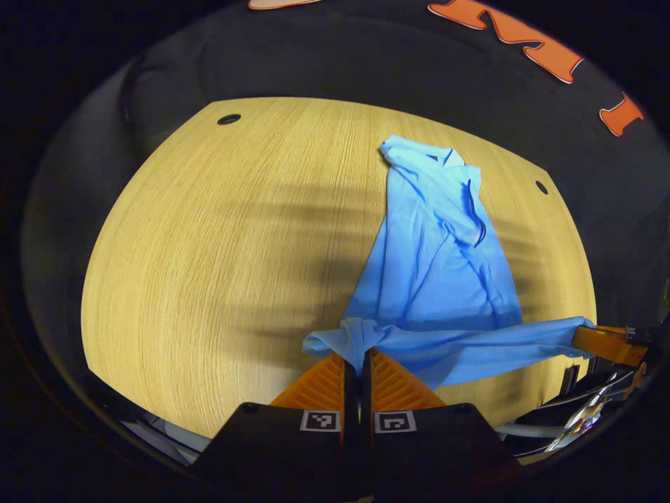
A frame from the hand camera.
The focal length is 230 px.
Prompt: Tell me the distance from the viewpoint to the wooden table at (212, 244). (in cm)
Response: 22.0 cm

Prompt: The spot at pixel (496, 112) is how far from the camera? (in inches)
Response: 13.0 in

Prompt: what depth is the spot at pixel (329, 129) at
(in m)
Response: 0.336 m

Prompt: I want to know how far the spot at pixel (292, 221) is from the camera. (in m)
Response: 0.243 m

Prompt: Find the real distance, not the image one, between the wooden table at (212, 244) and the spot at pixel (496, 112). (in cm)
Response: 65.0 cm

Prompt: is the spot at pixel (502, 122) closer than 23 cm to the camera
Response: no

